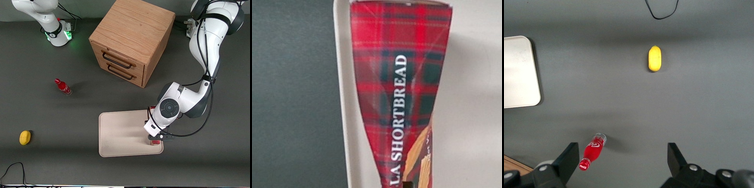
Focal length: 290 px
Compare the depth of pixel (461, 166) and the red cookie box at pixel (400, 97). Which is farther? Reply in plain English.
Depth comparison of pixel (461, 166) and the red cookie box at pixel (400, 97): the farther is pixel (461, 166).
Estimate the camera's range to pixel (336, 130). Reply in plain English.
From where the picture was taken, pixel (336, 130) is about 25.5 centimetres away.
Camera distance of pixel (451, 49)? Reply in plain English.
The range from the camera to pixel (451, 49) is 23.5 centimetres.
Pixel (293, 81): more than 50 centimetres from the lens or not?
No.
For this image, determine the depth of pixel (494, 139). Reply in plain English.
Pixel (494, 139) sits 23.8 centimetres from the camera.
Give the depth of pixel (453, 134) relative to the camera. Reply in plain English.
Pixel (453, 134) lies at roughly 24.2 centimetres from the camera.
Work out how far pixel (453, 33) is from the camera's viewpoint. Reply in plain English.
The distance between the lens and pixel (453, 33) is 23.3 centimetres.
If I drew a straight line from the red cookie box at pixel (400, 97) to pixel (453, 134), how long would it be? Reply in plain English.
Between the red cookie box at pixel (400, 97) and pixel (453, 134), the distance is 14.6 centimetres.
